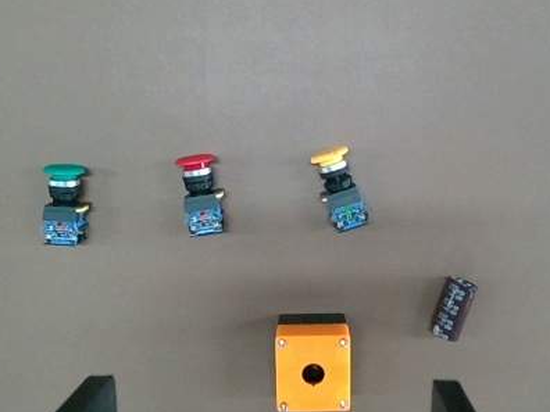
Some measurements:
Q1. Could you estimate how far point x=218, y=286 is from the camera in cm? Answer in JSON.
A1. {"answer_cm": 57.4}

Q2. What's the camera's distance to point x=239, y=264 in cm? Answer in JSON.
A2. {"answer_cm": 56.9}

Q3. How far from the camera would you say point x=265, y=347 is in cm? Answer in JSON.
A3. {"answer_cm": 58.2}

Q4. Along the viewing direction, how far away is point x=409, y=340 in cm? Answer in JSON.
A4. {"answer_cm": 57.3}

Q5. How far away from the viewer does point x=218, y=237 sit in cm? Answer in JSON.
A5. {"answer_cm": 56.5}

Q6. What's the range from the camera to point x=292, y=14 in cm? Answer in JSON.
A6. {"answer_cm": 52.4}

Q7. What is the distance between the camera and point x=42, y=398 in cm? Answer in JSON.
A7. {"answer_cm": 60.4}

